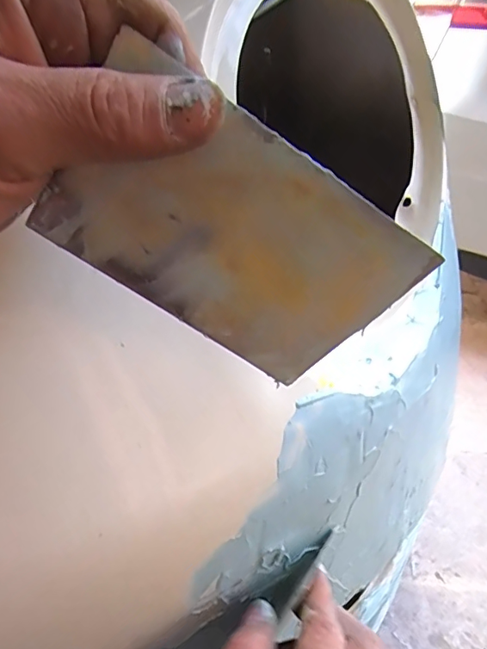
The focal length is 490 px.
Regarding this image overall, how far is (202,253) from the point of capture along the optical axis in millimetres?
178

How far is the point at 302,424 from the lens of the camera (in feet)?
0.92

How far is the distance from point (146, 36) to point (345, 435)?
238 mm

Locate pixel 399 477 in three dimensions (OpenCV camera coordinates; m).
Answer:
(0.128, 0.125, 0.399)

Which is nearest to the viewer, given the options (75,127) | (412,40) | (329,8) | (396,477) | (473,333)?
(75,127)

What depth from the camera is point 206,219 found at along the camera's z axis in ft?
0.57

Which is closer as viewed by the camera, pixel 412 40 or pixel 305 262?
pixel 305 262

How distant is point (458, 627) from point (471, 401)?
67.8cm

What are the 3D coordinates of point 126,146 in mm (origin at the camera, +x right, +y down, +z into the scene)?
(-35, -52, 144)

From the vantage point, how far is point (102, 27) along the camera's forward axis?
0.485 feet

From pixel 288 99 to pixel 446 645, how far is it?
1073 millimetres

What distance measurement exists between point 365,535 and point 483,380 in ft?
4.16

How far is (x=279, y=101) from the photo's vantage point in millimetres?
1050

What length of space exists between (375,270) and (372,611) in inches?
17.31

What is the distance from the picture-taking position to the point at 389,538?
0.43 metres

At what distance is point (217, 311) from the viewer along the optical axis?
18.5 cm

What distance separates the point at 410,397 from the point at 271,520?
139 mm

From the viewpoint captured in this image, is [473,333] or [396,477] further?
[473,333]

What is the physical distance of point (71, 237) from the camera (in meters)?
0.17

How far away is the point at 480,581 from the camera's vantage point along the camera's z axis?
898 millimetres

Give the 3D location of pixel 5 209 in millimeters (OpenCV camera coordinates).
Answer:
(-74, -36, 152)

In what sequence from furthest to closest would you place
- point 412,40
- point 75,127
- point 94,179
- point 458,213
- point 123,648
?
point 458,213, point 412,40, point 123,648, point 94,179, point 75,127
